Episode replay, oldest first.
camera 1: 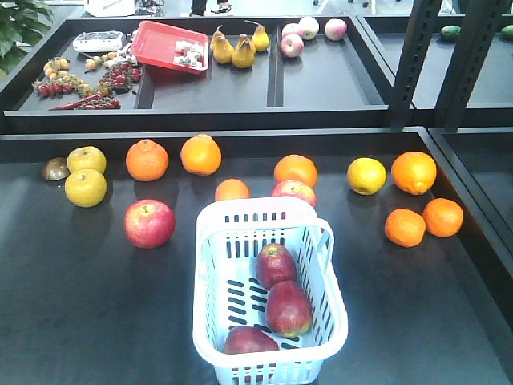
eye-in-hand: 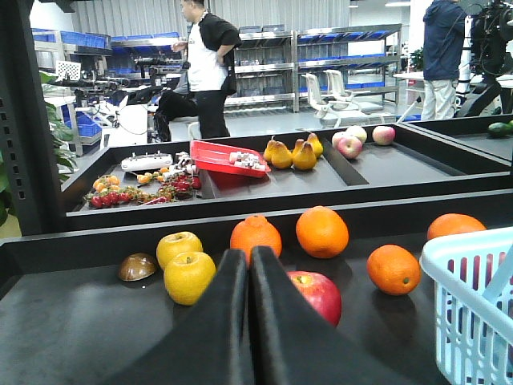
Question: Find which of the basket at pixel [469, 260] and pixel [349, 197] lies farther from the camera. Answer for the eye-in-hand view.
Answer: pixel [349, 197]

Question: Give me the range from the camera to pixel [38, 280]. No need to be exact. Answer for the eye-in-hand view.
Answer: around 73 centimetres

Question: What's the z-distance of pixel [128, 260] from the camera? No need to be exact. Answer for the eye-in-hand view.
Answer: around 72 centimetres

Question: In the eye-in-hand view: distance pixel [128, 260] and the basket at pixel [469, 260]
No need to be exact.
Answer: around 54 centimetres

